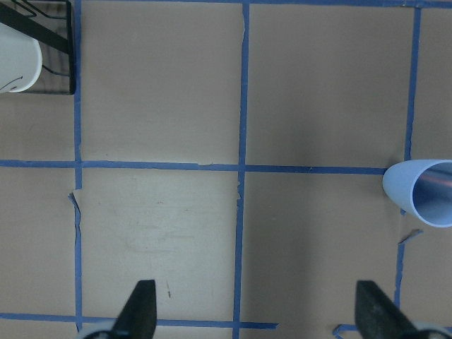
Question for the scene: gripper goes 30 centimetres ahead in its facing direction — is the cup near [410, 178] still beyond it? Write 1 for yes and 0 for no.
=> 0
From the wrist cam's point of view, where is the cup near [410, 178] relative to the gripper's aim, horizontally and vertically? No need to be exact. Write numbers in words.
=> Right: twenty centimetres, up: two centimetres.
